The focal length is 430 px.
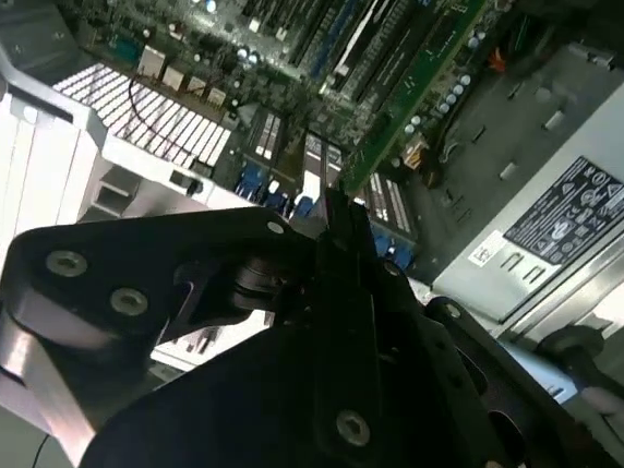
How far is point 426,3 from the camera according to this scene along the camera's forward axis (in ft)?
1.08

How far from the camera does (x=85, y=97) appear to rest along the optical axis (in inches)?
11.06

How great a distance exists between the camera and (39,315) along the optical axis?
0.07 metres

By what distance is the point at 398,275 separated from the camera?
0.13 m

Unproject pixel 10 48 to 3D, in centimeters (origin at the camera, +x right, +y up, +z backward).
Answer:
(-17.1, 10.5, -24.4)

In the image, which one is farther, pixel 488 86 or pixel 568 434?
pixel 488 86

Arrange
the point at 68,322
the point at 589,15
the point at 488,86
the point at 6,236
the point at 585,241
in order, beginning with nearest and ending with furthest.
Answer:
the point at 68,322 < the point at 589,15 < the point at 585,241 < the point at 488,86 < the point at 6,236

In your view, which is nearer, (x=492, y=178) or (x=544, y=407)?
(x=544, y=407)

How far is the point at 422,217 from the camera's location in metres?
0.35

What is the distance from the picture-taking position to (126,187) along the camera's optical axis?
0.41 metres

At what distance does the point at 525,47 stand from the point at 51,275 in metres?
0.33

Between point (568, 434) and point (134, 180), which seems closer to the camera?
point (568, 434)

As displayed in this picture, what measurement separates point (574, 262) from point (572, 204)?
44 millimetres

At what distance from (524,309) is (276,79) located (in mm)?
265

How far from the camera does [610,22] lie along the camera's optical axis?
22.4 cm

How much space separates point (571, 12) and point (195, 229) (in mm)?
260

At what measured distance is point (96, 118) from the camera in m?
0.25

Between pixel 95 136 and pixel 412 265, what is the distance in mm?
229

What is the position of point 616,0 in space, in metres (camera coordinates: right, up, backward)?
(0.157, 0.120, -0.221)

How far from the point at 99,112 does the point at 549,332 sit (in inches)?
21.78

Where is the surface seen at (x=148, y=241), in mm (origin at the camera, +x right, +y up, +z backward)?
(-34, -2, -89)

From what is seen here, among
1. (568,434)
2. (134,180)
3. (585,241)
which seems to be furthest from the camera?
(134,180)

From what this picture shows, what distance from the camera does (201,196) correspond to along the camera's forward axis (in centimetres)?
26.0
